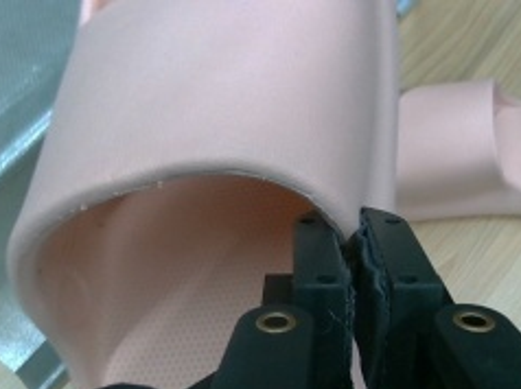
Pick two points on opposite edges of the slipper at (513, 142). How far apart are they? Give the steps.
Actual span ≈ 9.2 cm
Endpoints: (512, 100), (515, 214)
Span in pixels = √((515 - 512)² + (214 - 100)²) = 114 px
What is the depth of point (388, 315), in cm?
8.5
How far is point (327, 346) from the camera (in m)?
0.088
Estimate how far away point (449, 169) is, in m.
0.322
